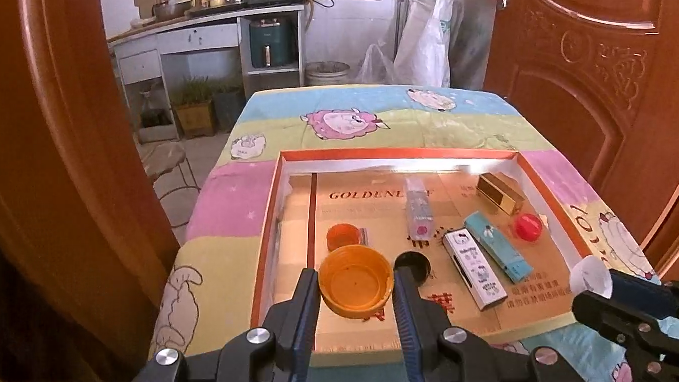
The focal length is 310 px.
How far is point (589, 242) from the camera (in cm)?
28.0
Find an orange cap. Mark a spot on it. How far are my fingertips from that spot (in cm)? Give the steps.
Where the fingertips would meet: pixel (357, 277), depth ≈ 13.1 cm
Orange cap: pixel (356, 287), depth ≈ 12.2 cm
Forward = object depth - fingertip depth = 12.2 - 13.1 = -0.9 cm
Right of the fingertips ≈ 0.0 cm
Down from the fingertips ≈ 0.2 cm
Total distance = √(forward² + right² + down²) = √((-0.9)² + 0.0² + 0.2²) = 0.9 cm
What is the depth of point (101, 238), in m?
0.16
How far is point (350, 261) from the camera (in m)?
0.13
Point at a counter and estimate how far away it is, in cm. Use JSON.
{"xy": [273, 0], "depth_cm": 126.7}
